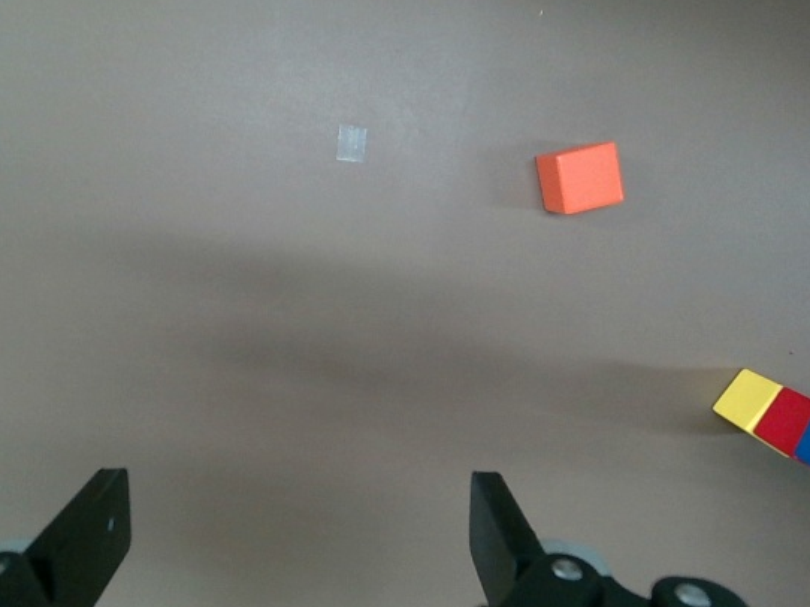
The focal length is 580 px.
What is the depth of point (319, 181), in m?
0.507
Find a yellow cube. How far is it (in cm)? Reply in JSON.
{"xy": [749, 393], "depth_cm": 51.8}
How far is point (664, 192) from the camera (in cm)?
51.2
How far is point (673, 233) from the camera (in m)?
0.519
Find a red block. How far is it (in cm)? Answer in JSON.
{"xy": [783, 423], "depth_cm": 47.8}
